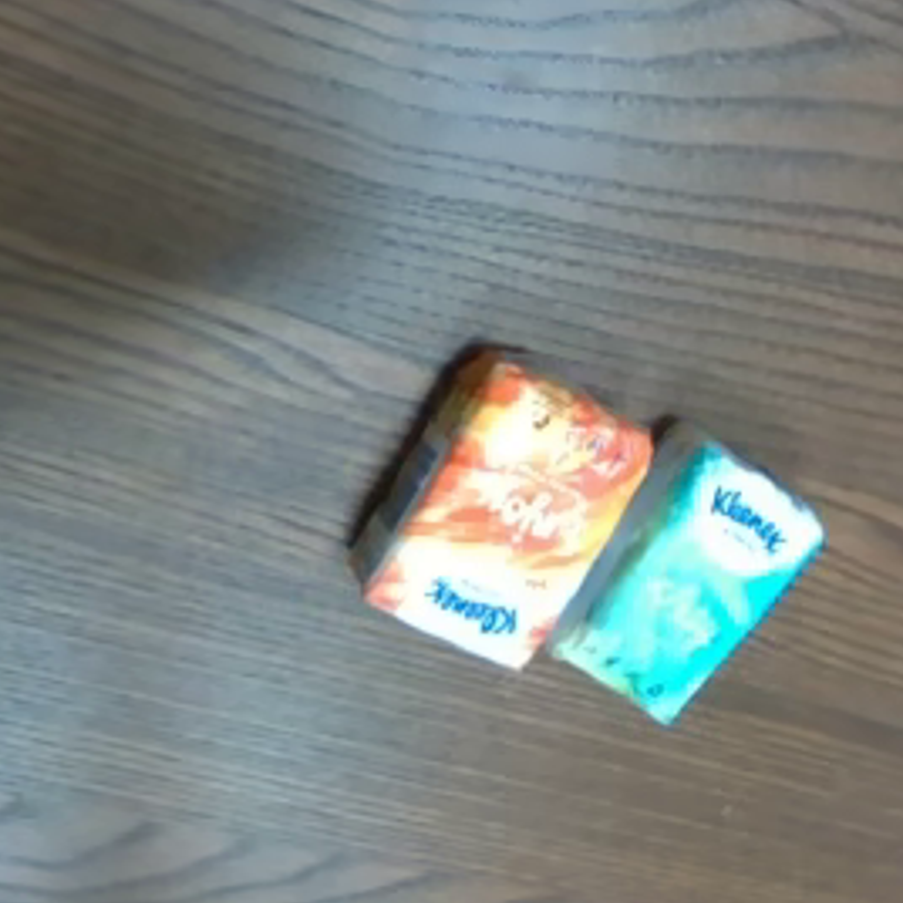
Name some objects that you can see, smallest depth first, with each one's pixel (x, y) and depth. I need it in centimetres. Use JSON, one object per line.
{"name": "orange tissue pack", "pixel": [486, 530], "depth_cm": 28.7}
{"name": "teal tissue pack", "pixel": [702, 554], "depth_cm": 29.8}

